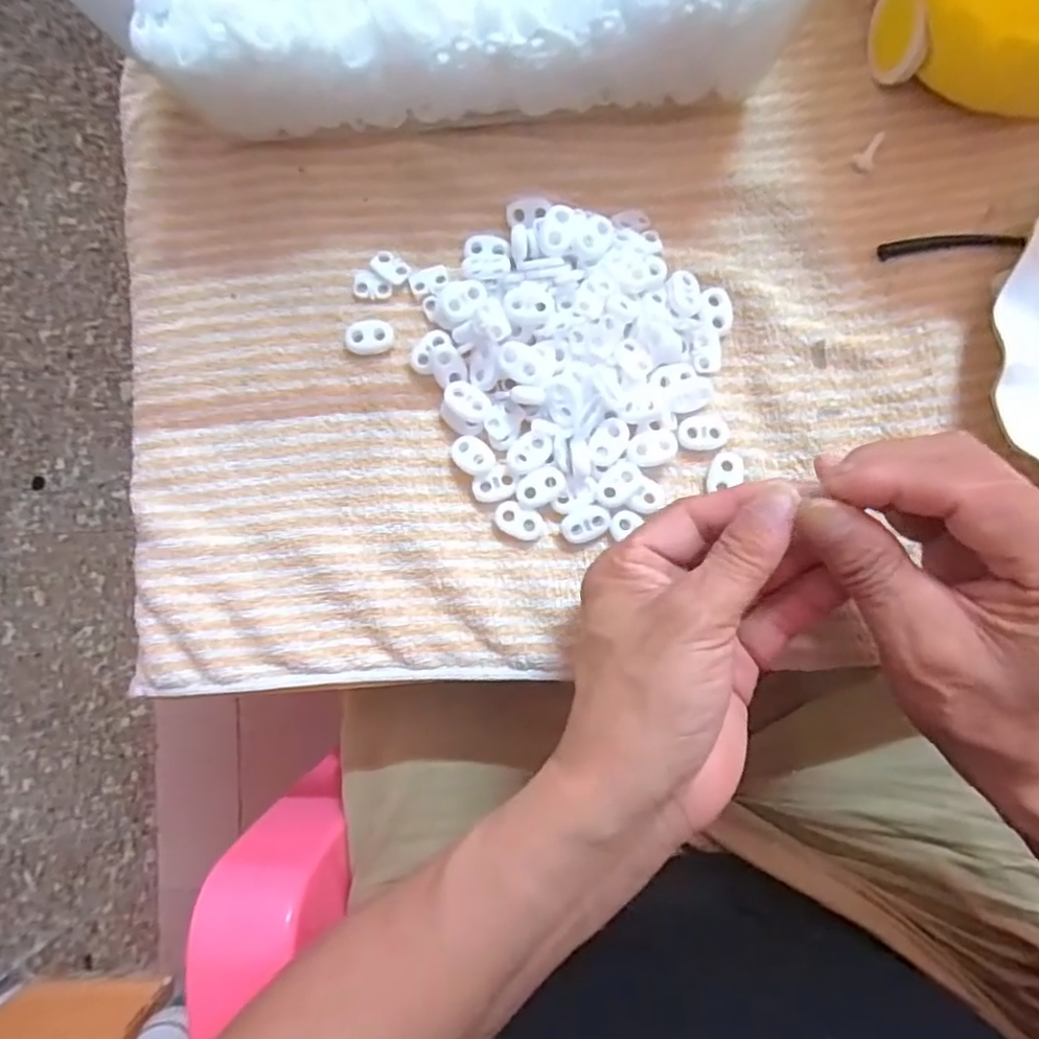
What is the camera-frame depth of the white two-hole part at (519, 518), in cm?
30.5
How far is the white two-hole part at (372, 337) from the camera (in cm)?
31.5
